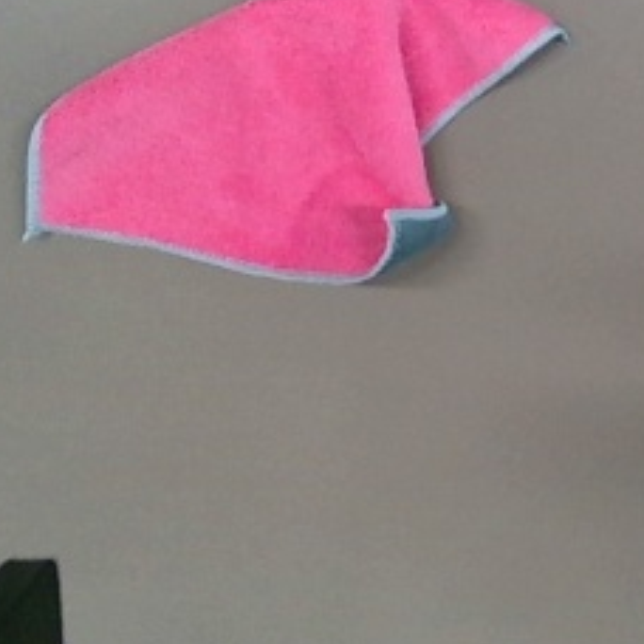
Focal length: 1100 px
Check the length of the towel. (in mm)
271
The towel is how far from the camera (mm)?
563
Does the towel fit in 70 mm of space side to side?
no
